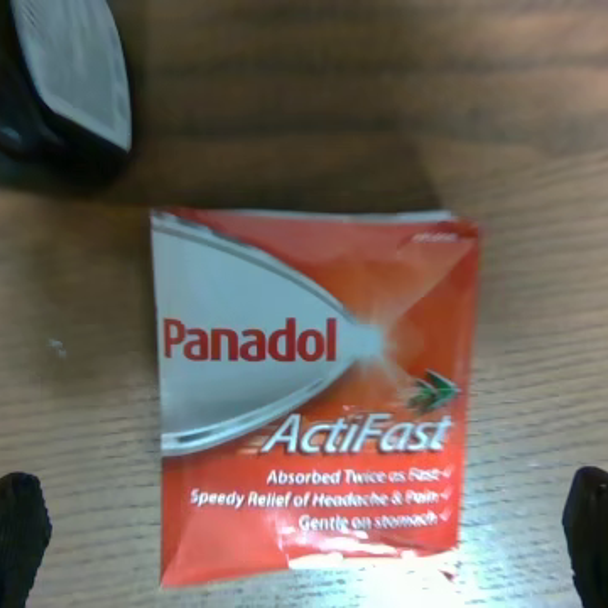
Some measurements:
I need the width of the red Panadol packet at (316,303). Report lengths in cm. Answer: 6.6
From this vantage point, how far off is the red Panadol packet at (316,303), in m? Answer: 0.115
